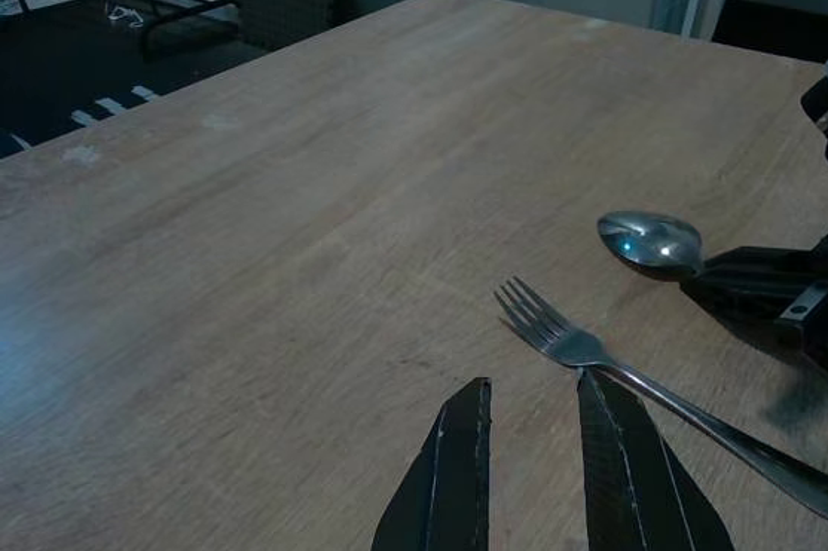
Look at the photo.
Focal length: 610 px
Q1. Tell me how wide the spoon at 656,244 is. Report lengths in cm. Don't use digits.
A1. Five centimetres.

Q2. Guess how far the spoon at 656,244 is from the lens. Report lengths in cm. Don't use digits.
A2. Thirty-three centimetres.

